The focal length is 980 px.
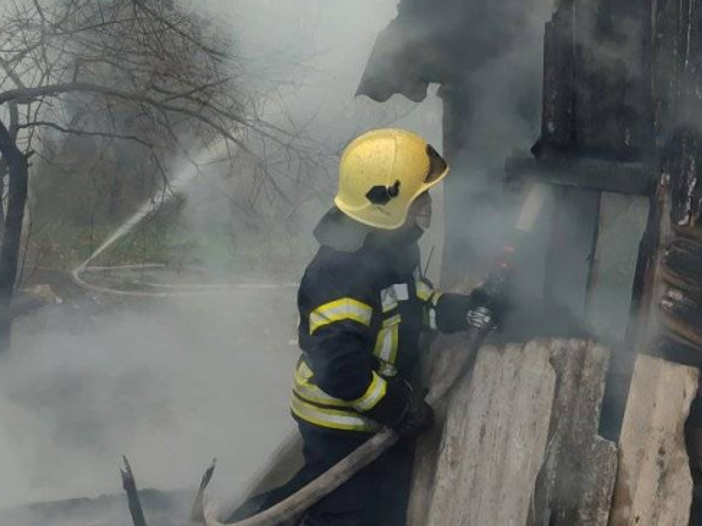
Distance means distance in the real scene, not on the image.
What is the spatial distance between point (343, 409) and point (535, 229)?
1.84 meters

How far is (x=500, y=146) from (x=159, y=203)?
10.8 m

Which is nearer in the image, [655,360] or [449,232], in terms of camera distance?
[655,360]

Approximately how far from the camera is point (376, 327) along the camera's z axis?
4.40 metres

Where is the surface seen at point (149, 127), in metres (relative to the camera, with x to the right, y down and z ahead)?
(-1.77, -1.19, 9.06)

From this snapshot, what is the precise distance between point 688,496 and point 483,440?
1.10 metres

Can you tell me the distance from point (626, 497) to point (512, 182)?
2924mm

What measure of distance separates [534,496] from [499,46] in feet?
10.6

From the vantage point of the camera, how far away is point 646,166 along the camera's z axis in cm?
434

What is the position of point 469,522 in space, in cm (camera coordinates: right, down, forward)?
(51, 112, 414)

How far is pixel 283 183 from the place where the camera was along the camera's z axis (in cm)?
1562

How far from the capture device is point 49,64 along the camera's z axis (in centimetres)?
862

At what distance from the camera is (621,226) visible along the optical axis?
4705mm

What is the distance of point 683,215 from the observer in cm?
346

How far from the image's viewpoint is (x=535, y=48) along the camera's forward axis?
18.9 feet

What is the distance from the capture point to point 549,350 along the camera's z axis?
3837 mm

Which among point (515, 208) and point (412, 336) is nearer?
point (412, 336)

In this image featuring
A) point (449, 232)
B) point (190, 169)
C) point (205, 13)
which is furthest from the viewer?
point (190, 169)

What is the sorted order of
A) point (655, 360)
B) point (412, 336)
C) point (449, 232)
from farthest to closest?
point (449, 232), point (412, 336), point (655, 360)

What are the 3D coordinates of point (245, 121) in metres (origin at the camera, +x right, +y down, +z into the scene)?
(-0.90, -1.22, 8.83)

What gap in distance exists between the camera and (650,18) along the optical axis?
389cm

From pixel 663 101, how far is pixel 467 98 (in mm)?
2971

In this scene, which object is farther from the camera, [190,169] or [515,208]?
[190,169]
